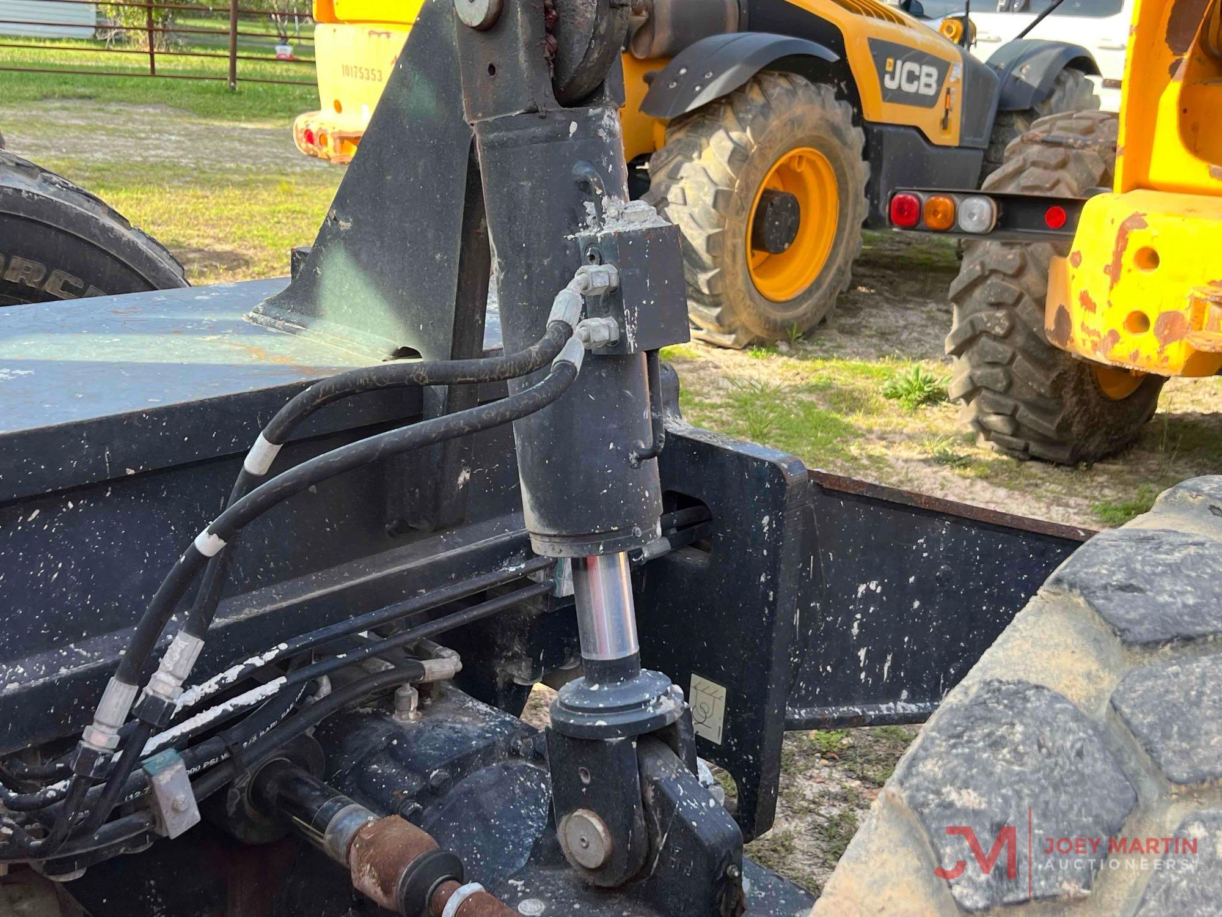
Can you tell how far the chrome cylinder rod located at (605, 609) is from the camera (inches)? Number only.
68
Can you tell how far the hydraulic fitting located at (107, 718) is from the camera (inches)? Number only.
64
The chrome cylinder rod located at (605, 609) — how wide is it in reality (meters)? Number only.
0.05
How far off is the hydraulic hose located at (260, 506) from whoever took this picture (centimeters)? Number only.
156
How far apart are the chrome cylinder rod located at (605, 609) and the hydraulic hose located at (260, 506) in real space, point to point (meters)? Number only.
0.33
